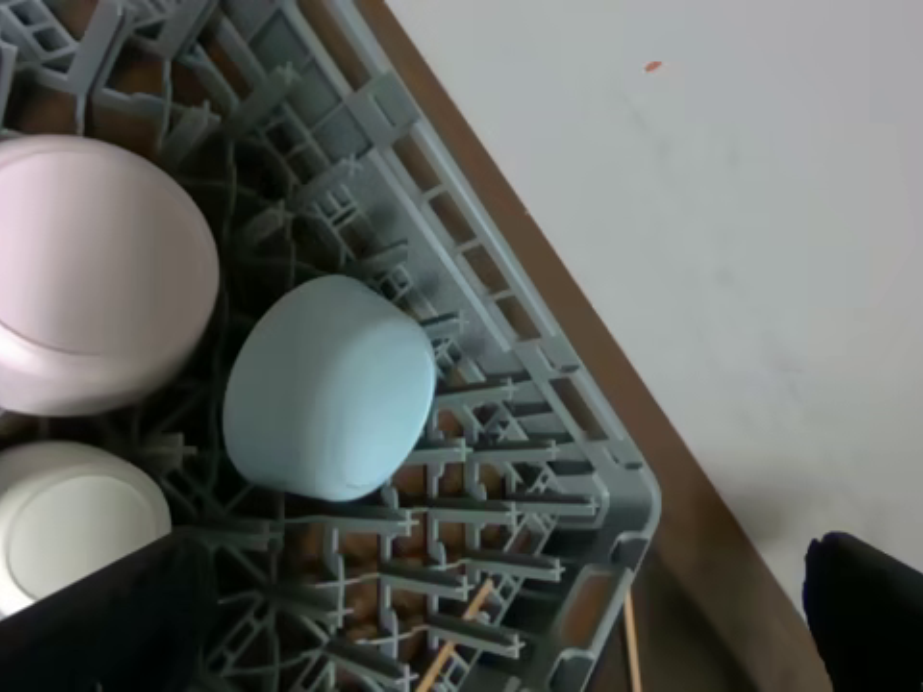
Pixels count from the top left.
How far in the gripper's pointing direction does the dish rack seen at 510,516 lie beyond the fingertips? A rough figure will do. 277 mm.
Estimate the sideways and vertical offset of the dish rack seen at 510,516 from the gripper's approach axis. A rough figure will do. Right: 4 mm and down: 232 mm.
